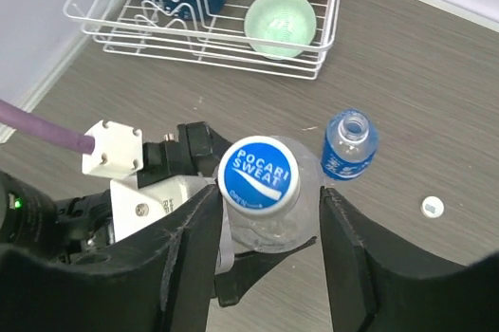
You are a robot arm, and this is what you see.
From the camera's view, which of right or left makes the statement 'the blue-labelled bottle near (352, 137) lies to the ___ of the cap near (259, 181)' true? right
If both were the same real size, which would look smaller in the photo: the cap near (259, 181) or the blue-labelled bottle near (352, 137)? the blue-labelled bottle
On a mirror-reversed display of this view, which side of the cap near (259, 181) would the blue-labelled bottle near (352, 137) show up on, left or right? left
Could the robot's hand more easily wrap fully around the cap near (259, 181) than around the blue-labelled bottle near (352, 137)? yes
